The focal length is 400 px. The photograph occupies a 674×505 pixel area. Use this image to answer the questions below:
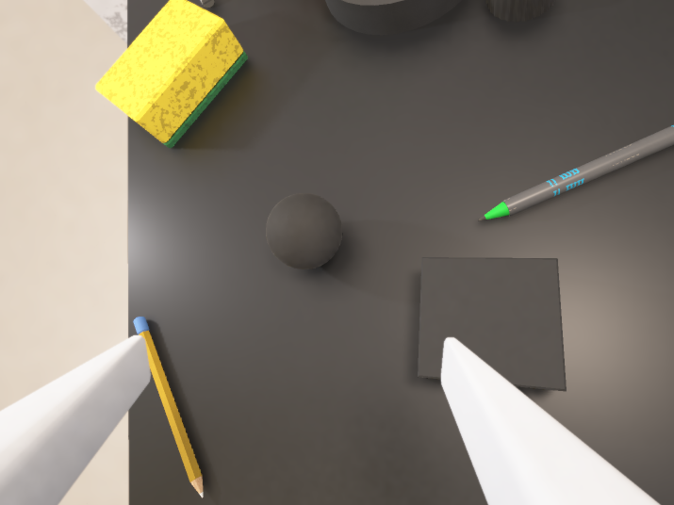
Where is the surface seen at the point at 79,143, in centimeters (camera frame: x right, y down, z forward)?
(-110.6, -46.9, 170.9)

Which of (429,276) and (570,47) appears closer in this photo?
(429,276)

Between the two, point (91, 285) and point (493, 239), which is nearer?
point (493, 239)

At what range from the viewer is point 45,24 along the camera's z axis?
6.806 ft

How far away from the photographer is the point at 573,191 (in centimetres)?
20.9

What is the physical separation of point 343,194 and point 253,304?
0.088 metres

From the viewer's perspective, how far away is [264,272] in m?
0.247

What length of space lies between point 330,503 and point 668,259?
0.658ft

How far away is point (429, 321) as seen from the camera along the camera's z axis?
186 millimetres

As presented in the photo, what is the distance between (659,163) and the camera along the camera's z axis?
0.659ft

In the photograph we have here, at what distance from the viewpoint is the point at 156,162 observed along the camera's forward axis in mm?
303

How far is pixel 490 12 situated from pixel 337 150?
0.132 m

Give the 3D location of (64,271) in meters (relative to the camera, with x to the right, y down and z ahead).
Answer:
(-1.034, 0.073, 1.509)

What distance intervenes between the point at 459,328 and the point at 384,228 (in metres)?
0.077

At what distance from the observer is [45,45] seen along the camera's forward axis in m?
2.016

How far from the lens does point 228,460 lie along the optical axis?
0.219 metres

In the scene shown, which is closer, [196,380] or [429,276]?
[429,276]
